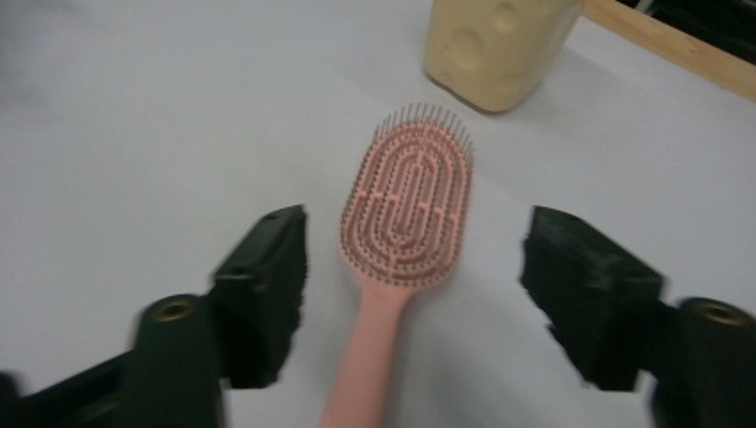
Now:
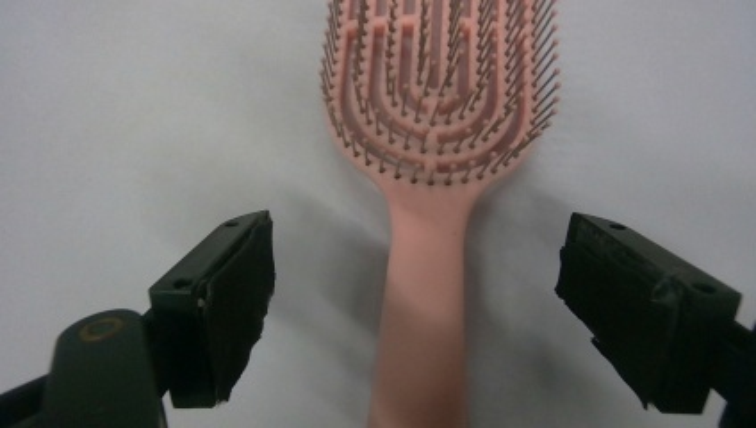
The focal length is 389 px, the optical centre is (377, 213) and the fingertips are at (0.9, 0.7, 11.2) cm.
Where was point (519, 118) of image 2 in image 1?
[444, 260]
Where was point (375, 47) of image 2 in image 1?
[373, 207]
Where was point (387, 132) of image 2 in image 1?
[369, 252]
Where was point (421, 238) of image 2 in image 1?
[377, 310]
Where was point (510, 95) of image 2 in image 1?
[441, 247]
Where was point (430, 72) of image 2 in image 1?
[399, 225]
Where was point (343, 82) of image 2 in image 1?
[351, 221]
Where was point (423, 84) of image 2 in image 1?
[394, 231]
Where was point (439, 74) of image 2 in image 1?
[403, 227]
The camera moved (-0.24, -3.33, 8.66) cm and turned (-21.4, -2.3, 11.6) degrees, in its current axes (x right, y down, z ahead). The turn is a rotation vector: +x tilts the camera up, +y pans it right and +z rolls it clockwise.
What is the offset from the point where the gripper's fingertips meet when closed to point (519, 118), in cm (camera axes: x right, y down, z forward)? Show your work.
Same point in image 1: (444, 260)
Lens distortion: small
Corrected for the turn = (444, 260) rotated by (21.4, 2.3, -11.6) degrees = (456, 96)
Disparity in x = 456 - 519 = -63 px
Pixels from centre = 456 - 377 = 79 px
Depth = (focal length * move right - pixels from centre * move ahead) / disparity = (389 * (-0.24) - 79 * 8.66) / (-63) = (-93.36 - 684.14) / (-63) = -777.5 / (-63) = 12.3 cm
Right of the camera = (x - centre x) * depth / focal length = (519 - 377) * 12.3 / 389 = 4.5 cm
Down from the camera = (y - centre y) * depth / focal length = (118 - 213) * 12.3 / 389 = -3.0 cm
From the fingertips = (right, down, depth) - fingertips = (4.5, -3.0, 12.3) - (0.9, 0.7, 11.2) = (3.6, -3.7, 1.1) cm
Between the fingers? no
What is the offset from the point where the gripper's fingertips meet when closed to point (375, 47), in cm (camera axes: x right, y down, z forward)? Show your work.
Same point in image 1: (373, 207)
Lens distortion: small
Corrected for the turn = (373, 207) rotated by (21.4, 2.3, -11.6) degrees = (372, 54)
Disparity in y = 54 - 47 = 7 px, too small to triangulate
Estimated depth: about 13.0 cm
Right of the camera = (x - centre x) * depth / focal length = (375 - 377) * 13.0 / 389 = -0.1 cm
Down from the camera = (y - centre y) * depth / focal length = (47 - 213) * 13.0 / 389 = -5.5 cm
From the fingertips = (right, down, depth) - fingertips = (-0.1, -5.5, 13.0) - (0.9, 0.7, 11.2) = (-1.0, -6.2, 1.8) cm
Between the fingers? no
